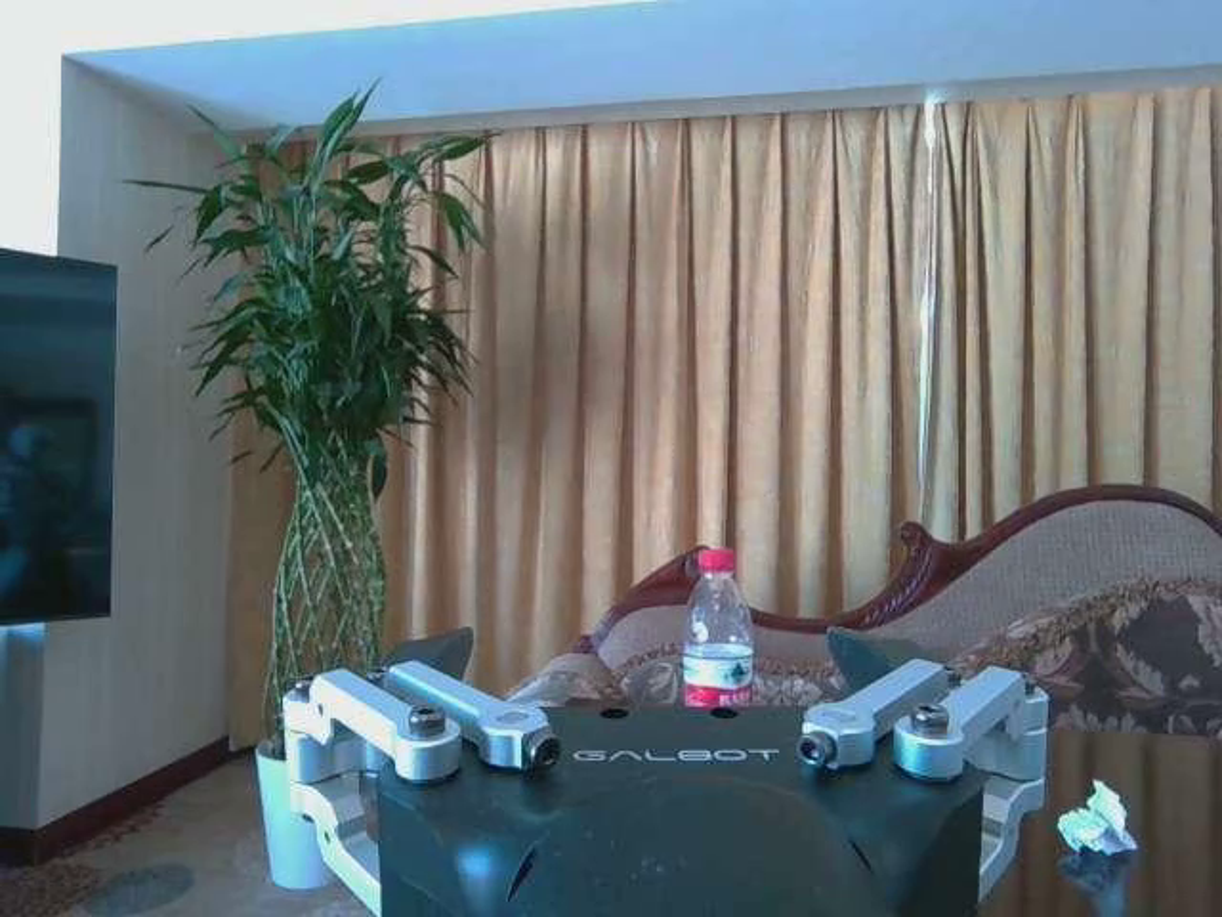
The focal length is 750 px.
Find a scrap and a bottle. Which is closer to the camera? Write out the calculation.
Scrap: pixel (1096, 816), depth ≈ 55.1 cm
Bottle: pixel (716, 627), depth ≈ 66.6 cm
Compare the depths: 55.1 < 66.6
Closer to the camera: scrap
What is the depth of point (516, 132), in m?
2.75
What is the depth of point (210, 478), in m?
2.77
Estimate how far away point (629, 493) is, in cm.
270.5
